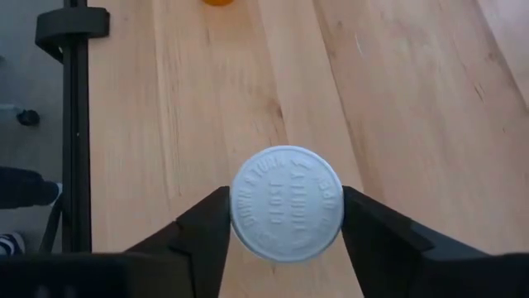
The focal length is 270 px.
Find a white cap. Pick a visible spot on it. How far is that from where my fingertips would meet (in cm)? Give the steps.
Where the fingertips would meet: pixel (288, 196), depth ≈ 10.9 cm
White cap: pixel (285, 193), depth ≈ 9.8 cm
Forward = object depth − fingertip depth = 9.8 − 10.9 = -1.1 cm
Right of the fingertips ≈ -0.2 cm
Down from the fingertips ≈ -0.3 cm
Total distance = √(forward² + right² + down²) = √((-1.1)² + (-0.2)² + (-0.3)²) = 1.2 cm
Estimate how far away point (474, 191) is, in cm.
18.9
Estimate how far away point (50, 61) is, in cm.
116.5
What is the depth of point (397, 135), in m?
0.201
